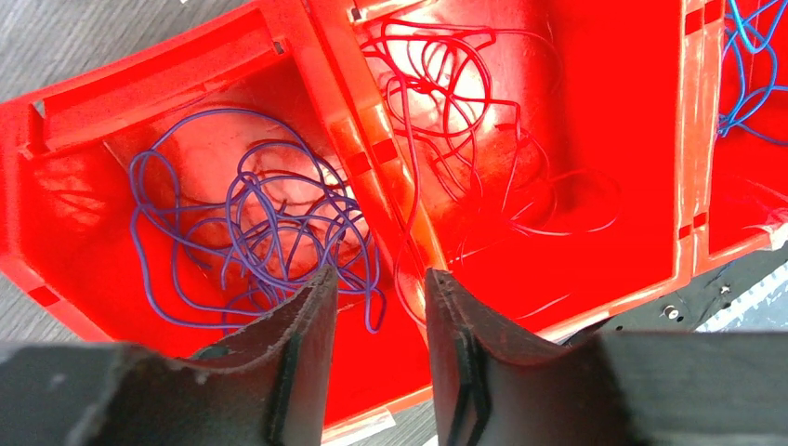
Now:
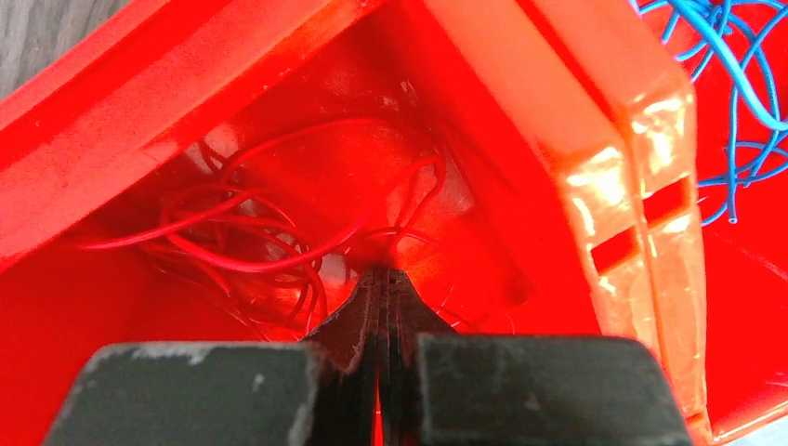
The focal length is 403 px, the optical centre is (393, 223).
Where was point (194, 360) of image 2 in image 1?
on the gripper
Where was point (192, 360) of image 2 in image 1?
on the gripper
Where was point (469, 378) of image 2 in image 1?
on the gripper
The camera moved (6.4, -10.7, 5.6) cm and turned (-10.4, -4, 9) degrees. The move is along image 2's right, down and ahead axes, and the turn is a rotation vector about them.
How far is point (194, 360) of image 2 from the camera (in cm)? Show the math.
In image 1: it moves with the camera, so can't triangulate
Depth by eye ~ 3.3 cm
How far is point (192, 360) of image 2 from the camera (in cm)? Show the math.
In image 1: it moves with the camera, so can't triangulate
Depth by eye ~ 3.3 cm
